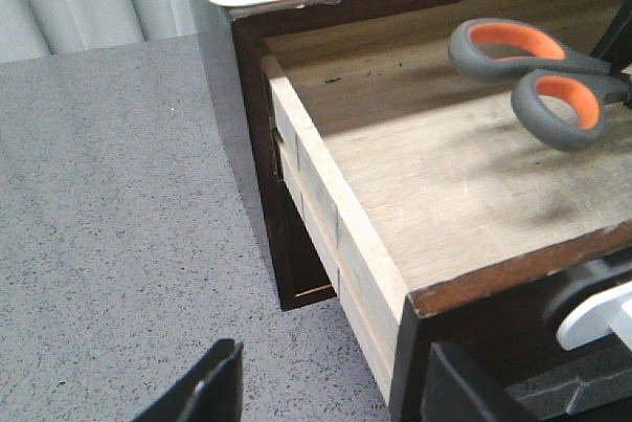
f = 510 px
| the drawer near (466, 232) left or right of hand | right |
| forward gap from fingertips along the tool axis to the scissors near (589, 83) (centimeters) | 15.5 |
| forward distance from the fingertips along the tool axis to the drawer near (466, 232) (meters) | 0.143 |
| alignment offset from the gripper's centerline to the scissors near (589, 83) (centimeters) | 12.2 right; 5.1 up |
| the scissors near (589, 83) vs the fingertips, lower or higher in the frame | higher |
